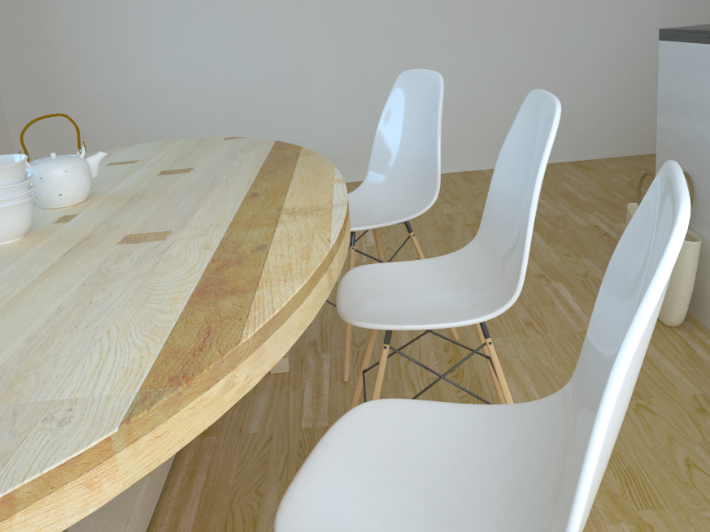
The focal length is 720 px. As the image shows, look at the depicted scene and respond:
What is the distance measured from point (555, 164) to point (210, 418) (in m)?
4.38

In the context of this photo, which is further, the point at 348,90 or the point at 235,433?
the point at 348,90

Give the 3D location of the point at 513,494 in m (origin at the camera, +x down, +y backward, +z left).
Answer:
(0.31, -0.99, -0.22)

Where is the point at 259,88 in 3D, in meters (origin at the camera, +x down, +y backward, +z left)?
(-1.17, -4.70, 0.63)

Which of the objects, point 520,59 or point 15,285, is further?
point 520,59

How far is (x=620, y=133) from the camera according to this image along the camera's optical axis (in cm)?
483

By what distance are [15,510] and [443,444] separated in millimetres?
640

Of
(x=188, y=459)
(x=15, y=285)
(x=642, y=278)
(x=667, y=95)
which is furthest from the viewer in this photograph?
(x=667, y=95)

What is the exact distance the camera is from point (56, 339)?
94 cm

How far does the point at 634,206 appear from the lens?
106 inches

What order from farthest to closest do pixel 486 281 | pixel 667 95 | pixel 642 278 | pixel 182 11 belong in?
pixel 182 11
pixel 667 95
pixel 486 281
pixel 642 278

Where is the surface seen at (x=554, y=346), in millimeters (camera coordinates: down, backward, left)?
(261, -2361, -650)

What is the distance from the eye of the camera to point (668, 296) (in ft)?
7.70

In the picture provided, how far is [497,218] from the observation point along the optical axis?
174 centimetres

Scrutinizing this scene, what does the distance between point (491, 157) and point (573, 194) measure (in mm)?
917

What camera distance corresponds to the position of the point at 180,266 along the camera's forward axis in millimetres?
1177

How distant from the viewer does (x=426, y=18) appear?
15.0 ft

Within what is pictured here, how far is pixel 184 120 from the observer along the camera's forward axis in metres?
4.76

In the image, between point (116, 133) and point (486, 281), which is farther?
point (116, 133)

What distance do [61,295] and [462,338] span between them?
5.31 feet

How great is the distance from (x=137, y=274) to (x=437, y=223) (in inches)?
109

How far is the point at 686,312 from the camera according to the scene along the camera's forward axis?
2.35 m

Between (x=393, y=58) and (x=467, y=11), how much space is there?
56 centimetres
